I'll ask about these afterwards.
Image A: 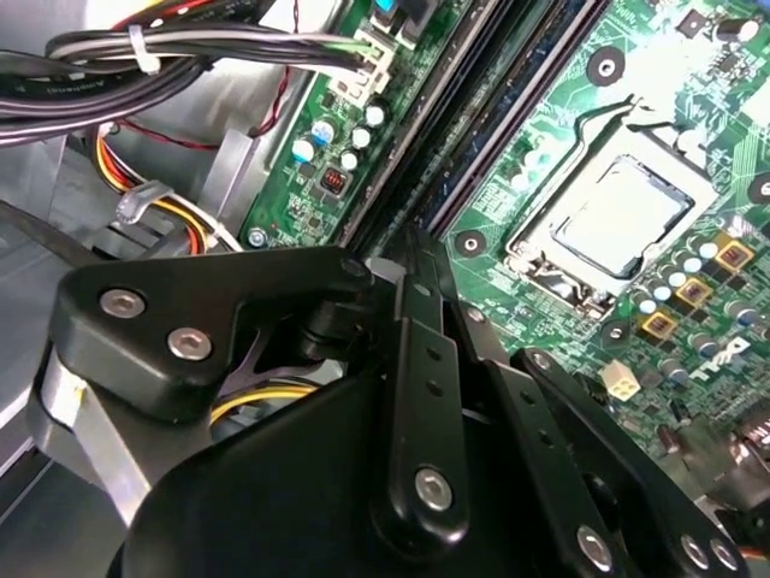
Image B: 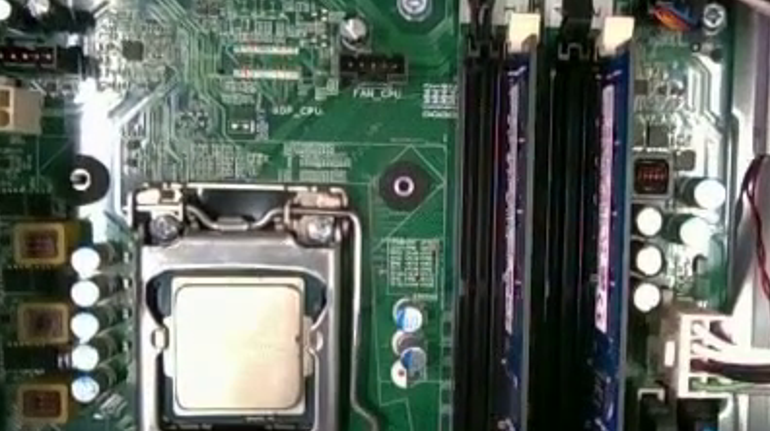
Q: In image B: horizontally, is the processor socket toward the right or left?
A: left
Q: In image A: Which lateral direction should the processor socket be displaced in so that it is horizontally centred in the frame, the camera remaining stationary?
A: left
